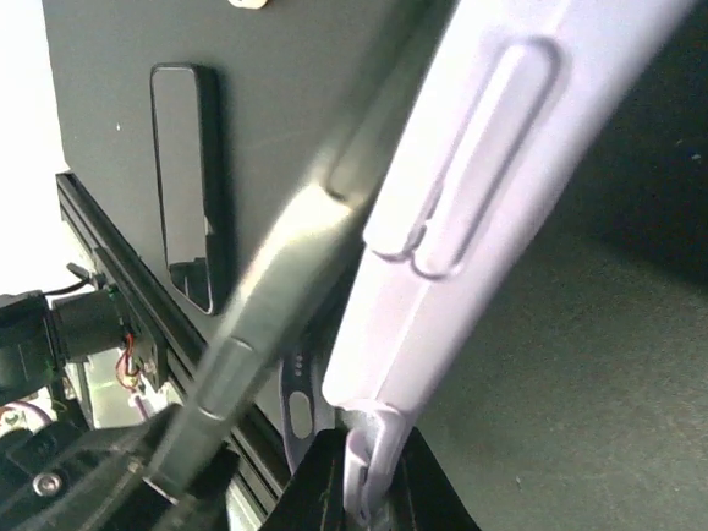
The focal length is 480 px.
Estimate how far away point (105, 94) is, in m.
0.42
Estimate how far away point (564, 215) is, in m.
0.13
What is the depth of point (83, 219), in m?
0.59
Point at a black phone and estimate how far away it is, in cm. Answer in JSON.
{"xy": [185, 88], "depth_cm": 26.7}
